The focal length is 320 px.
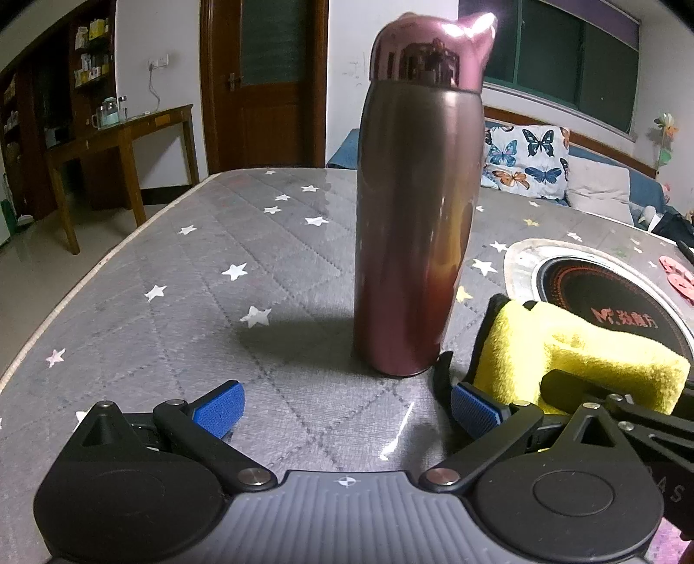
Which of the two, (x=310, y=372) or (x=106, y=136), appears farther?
(x=106, y=136)

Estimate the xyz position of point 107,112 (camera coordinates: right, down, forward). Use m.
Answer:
(-1.644, -1.323, 1.421)

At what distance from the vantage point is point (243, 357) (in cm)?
19.6

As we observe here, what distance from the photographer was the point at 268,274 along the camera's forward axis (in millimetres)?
269

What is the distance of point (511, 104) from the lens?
1887 millimetres

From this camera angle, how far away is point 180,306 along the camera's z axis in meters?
0.232

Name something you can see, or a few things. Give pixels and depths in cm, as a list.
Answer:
- pink steel flask (414, 234): 13.2 cm
- star-patterned tablecloth (195, 278): 26.4 cm
- table (182, 304): 23.5 cm

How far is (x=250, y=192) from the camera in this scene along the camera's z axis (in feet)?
1.428

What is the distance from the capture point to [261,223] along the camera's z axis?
0.350 metres

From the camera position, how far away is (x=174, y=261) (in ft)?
0.935

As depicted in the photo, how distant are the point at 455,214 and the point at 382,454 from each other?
0.392 ft

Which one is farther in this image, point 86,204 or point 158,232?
point 86,204

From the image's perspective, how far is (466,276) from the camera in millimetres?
278

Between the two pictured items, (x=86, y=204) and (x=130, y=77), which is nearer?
(x=130, y=77)

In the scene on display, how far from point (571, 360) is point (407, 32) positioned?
17.0 centimetres

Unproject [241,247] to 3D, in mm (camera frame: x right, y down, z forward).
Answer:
(-107, -58, 305)

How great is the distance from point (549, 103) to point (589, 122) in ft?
1.358

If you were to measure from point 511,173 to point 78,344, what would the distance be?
191.7 centimetres
